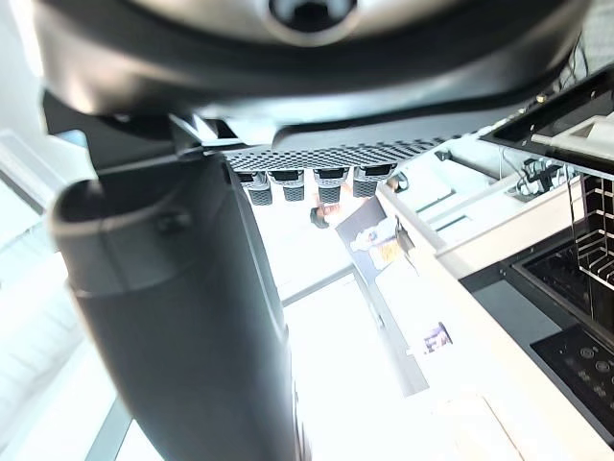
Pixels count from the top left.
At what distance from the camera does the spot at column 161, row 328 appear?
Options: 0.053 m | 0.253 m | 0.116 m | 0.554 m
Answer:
0.053 m
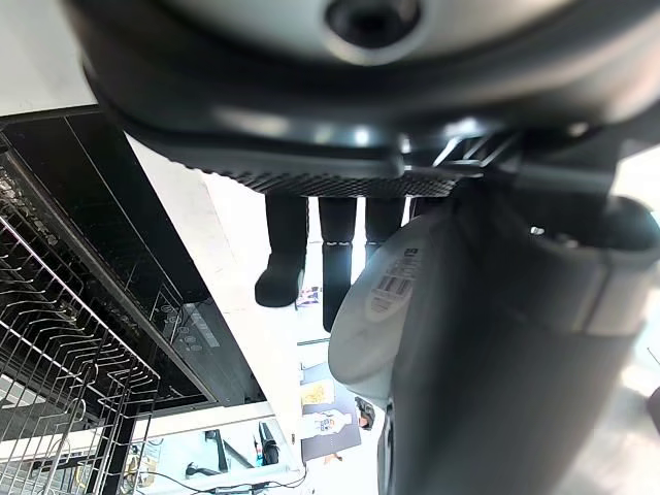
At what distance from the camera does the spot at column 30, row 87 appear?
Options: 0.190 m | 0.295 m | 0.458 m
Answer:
0.190 m
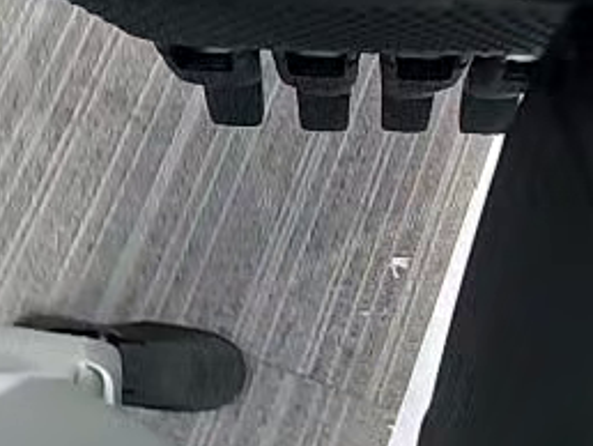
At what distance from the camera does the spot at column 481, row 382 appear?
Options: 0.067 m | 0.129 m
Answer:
0.067 m
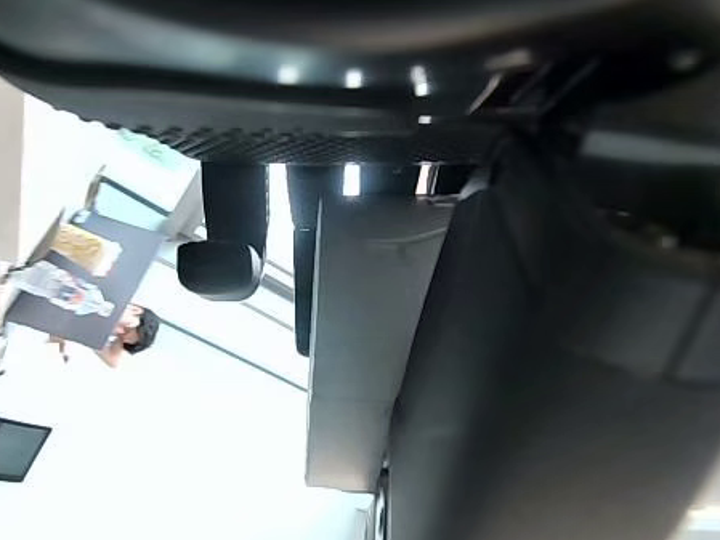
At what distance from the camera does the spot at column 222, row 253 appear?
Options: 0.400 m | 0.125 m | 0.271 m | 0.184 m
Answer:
0.125 m
